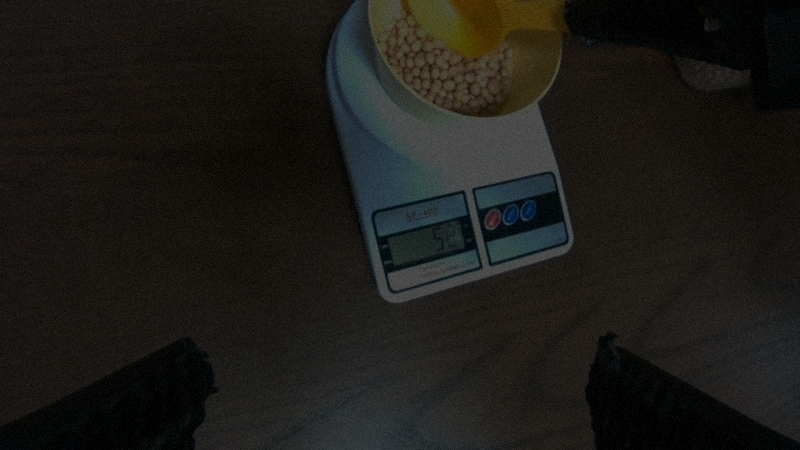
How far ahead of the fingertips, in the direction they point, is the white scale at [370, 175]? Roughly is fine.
~18cm
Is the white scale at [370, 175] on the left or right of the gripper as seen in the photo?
left
